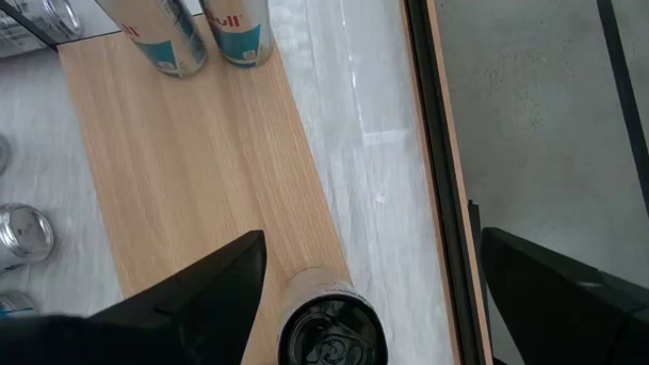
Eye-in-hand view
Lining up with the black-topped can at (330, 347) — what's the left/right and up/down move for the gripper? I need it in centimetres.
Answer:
About 1.4 centimetres left and 7.0 centimetres down.
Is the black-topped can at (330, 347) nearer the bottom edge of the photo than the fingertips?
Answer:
Yes.
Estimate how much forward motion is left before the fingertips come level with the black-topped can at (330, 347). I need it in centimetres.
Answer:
Approximately 3.1 centimetres.
